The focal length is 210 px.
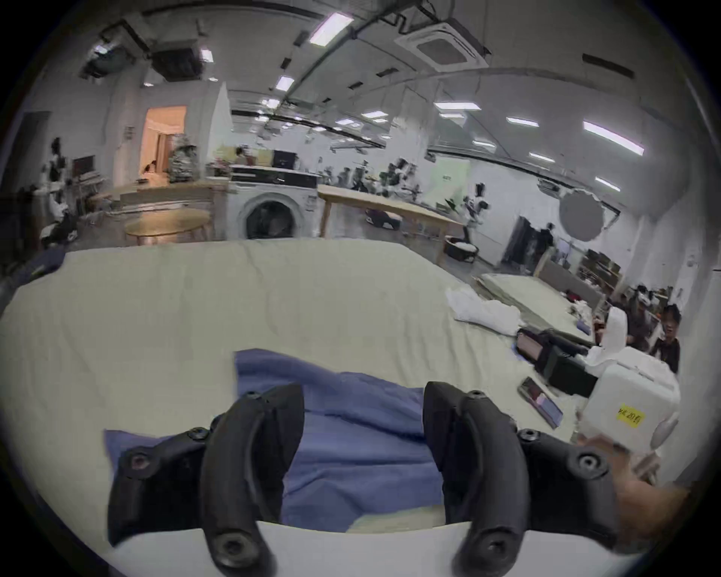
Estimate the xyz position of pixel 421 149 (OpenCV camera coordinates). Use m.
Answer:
(1.964, -4.520, 5.799)

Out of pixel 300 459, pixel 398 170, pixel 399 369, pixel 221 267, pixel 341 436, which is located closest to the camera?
pixel 300 459

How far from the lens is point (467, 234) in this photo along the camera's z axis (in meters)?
3.76

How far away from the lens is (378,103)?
19.268 feet

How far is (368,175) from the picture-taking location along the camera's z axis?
6239 millimetres

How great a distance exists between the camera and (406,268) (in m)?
0.90

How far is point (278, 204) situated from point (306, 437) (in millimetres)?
1319

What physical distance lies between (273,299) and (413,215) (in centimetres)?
166.1

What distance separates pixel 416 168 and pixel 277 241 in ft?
22.39

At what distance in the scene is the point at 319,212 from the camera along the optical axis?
144.0cm

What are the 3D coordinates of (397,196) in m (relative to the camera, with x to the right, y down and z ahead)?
(0.781, -1.954, 4.196)

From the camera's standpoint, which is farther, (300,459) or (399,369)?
(399,369)

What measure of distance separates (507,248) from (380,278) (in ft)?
15.33

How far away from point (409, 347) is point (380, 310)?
0.14 m

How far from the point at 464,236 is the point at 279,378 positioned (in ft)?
14.45

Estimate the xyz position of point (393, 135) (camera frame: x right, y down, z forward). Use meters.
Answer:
(1.060, -4.927, 5.695)

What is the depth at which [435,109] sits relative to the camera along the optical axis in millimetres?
5108

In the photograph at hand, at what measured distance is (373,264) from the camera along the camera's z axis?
33.04 inches

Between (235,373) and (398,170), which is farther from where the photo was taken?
(398,170)

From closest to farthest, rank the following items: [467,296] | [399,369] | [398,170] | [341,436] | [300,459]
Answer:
[300,459] → [341,436] → [399,369] → [467,296] → [398,170]

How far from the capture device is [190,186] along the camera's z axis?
0.92m

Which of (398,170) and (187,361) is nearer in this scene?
(187,361)

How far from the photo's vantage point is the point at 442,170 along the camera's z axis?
4.60 meters
